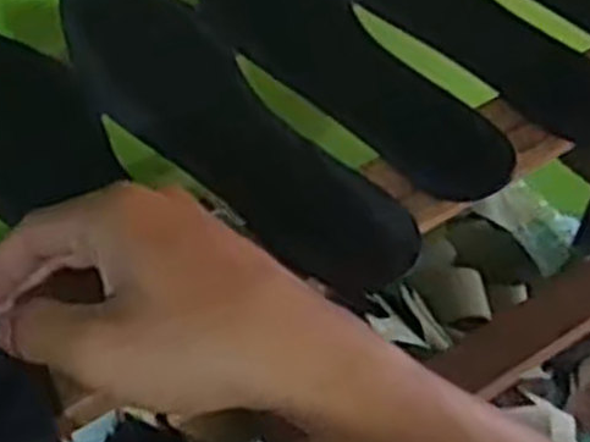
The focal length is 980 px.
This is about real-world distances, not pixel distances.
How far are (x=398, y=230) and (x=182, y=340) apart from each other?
0.156 meters

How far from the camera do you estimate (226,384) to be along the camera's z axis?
1.029 ft

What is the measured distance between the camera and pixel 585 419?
90.2cm

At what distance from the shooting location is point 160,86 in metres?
0.493

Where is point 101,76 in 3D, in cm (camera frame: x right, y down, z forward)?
(-9.8, -7.4, 49.3)

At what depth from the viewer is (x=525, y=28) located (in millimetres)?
538

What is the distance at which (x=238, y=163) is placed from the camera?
464mm

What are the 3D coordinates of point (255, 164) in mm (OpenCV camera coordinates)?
(-19, -28, 464)

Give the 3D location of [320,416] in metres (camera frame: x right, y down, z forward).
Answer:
(0.008, 0.062, 0.315)

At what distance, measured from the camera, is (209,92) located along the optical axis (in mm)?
492

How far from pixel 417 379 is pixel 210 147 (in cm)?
18.6

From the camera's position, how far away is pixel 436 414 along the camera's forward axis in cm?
32.3

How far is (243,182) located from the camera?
457 millimetres

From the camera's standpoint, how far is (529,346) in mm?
820
